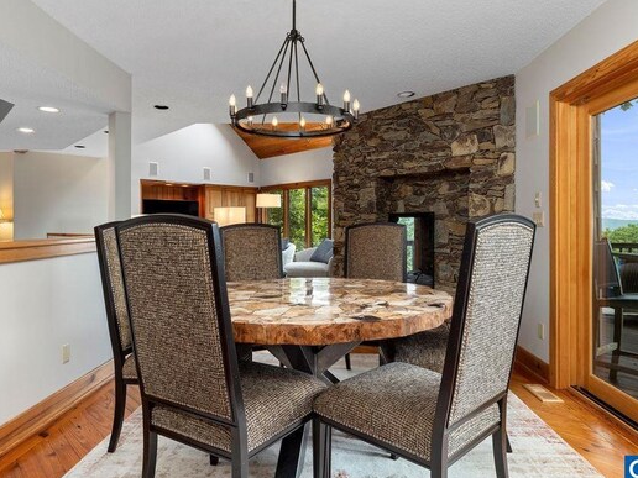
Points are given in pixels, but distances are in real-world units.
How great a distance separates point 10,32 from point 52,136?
2612mm

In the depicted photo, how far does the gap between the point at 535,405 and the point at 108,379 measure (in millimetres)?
2739

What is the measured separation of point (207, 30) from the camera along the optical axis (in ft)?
8.83

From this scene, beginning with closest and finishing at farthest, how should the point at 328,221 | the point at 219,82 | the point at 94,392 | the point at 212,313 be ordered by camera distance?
the point at 212,313, the point at 94,392, the point at 219,82, the point at 328,221

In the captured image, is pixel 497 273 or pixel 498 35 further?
pixel 498 35

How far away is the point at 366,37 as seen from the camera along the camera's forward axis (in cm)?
283

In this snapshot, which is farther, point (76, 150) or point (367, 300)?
point (76, 150)

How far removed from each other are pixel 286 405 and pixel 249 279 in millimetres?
1457

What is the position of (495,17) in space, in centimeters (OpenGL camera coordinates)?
(103, 129, -257)

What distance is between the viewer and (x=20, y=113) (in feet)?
11.5

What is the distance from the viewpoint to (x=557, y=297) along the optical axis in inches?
114

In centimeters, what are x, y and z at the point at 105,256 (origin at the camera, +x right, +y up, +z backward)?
(-95, -8, -195)

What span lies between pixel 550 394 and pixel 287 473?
185 centimetres

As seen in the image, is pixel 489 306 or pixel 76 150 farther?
pixel 76 150

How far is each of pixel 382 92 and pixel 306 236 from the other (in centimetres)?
494

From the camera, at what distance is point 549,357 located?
2.98 meters

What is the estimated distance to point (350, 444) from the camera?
6.95 feet

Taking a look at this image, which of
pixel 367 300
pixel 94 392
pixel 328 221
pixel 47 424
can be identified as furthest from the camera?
pixel 328 221

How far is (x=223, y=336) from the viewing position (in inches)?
48.5

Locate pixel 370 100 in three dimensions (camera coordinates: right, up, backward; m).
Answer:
(0.51, 1.39, -4.39)

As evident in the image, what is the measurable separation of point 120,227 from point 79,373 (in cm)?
181

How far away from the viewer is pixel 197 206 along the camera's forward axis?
351 inches

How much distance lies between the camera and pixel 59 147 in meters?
5.17
